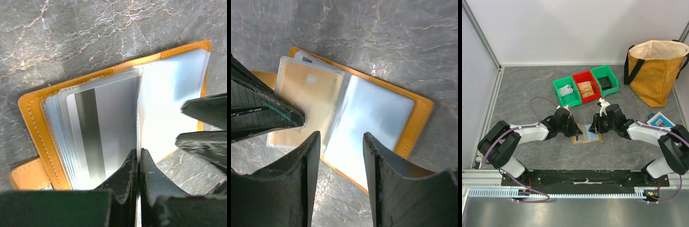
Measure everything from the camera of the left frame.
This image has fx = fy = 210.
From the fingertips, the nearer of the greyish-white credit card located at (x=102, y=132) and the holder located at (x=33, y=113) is the greyish-white credit card.
